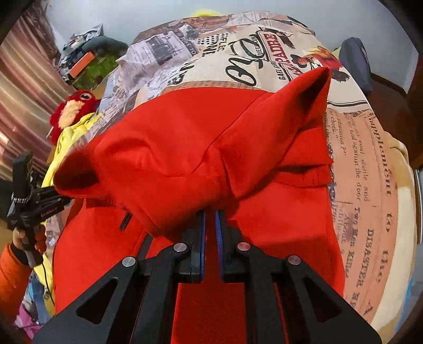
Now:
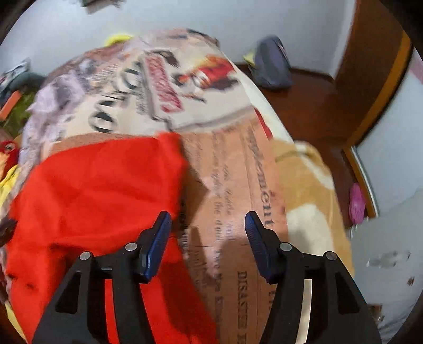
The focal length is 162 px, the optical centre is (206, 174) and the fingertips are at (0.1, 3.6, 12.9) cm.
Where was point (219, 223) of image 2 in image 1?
[359, 185]
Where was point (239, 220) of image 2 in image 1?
[372, 186]
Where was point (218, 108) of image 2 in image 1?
[340, 94]
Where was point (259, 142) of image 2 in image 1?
[379, 130]
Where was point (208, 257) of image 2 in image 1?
[350, 213]
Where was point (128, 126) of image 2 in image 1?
[269, 85]
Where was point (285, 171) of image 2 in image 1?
[394, 158]
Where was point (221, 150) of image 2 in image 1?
[354, 128]
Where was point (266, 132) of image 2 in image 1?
[380, 124]
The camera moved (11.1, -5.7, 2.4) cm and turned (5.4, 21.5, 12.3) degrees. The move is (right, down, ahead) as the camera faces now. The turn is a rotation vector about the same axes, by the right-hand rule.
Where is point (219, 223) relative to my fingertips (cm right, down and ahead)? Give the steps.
Same point in image 1: (359, 185)
Lens distortion: too large to triangulate
Depth by eye ≈ 16.5 cm
Right of the camera = (x - centre x) × depth / focal length = (219 - 206) × 16.5 / 162 = 1.3 cm
Down from the camera = (y - centre y) × depth / focal length = (223 - 174) × 16.5 / 162 = 5.0 cm
From the fingertips = (right, down, depth) - fingertips = (1.3, 5.0, 16.5) - (0.1, 3.6, 12.9) = (1.2, 1.4, 3.6) cm
Is that point where the fingertips would close? no
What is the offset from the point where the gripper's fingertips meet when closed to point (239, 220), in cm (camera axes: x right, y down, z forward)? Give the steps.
Same point in image 1: (372, 186)
Lens distortion: too large to triangulate
Depth by eye ≈ 16.0 cm
Right of the camera ≈ 3.4 cm
Down from the camera ≈ 4.7 cm
From the fingertips = (right, down, depth) - fingertips = (3.4, 4.7, 16.0) - (0.1, 3.6, 12.9) = (3.3, 1.1, 3.1) cm
Is that point where the fingertips would close? no
